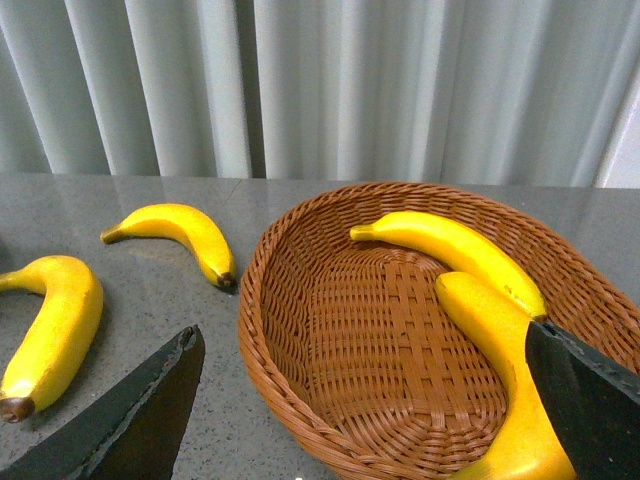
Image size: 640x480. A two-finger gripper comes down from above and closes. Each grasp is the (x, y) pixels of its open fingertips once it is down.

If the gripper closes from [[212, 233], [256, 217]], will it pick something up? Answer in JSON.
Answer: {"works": false, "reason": "finger_hits_object"}

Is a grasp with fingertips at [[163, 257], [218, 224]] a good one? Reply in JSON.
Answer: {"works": true}

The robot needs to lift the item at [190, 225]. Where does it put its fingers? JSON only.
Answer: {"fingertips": [[170, 265], [228, 231]]}

